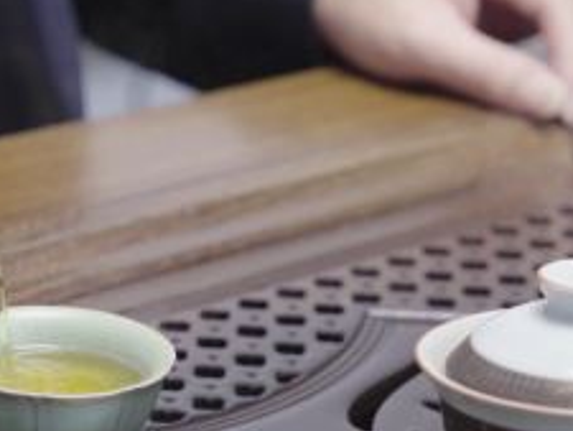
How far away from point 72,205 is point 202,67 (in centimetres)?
63

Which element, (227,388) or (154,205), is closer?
(227,388)

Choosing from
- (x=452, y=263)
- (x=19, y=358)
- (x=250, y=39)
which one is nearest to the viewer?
(x=19, y=358)

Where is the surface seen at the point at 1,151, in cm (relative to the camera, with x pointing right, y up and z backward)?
(-18, 4, -152)

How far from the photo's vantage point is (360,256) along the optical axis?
4.50 ft

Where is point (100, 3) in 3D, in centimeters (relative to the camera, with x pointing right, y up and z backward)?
(-16, 19, -210)

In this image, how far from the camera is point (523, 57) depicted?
1638 mm

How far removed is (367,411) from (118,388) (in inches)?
6.0

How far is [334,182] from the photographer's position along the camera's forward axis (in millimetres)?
1477

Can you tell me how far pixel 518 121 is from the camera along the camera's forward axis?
1610mm

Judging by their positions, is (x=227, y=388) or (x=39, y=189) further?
(x=39, y=189)

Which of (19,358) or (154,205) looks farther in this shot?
(154,205)

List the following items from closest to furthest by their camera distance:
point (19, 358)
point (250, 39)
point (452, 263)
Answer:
point (19, 358) < point (452, 263) < point (250, 39)

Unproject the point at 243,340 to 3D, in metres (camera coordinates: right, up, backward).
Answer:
(-0.02, -0.07, -1.24)

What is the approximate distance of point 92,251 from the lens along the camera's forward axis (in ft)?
4.42

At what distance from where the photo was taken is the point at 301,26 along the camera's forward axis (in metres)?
1.84

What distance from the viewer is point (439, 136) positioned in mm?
1568

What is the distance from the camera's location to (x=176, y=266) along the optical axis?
1338mm

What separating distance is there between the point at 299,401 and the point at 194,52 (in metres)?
0.88

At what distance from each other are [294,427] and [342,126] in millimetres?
483

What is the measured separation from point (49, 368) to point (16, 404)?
67 mm

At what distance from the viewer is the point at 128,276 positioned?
1320 millimetres

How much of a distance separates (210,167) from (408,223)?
0.14 metres
